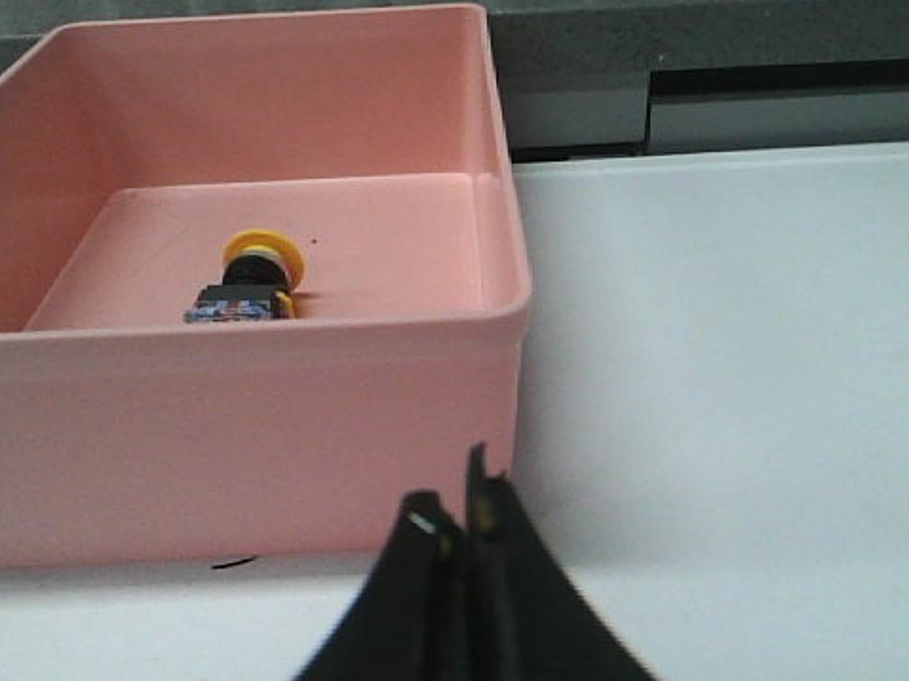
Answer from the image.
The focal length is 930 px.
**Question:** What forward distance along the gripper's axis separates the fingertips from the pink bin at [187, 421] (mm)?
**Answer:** 153 mm

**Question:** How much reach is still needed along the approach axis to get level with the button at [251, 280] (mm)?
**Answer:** 300 mm

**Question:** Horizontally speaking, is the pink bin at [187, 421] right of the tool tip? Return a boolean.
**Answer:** false

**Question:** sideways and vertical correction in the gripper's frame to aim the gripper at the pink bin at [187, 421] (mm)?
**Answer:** 81 mm to the left, then 61 mm down

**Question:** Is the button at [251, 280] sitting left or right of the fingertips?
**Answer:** left

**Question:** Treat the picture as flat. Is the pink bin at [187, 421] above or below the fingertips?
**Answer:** above

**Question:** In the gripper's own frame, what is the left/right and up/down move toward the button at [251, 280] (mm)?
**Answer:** 92 mm to the left, then 67 mm down

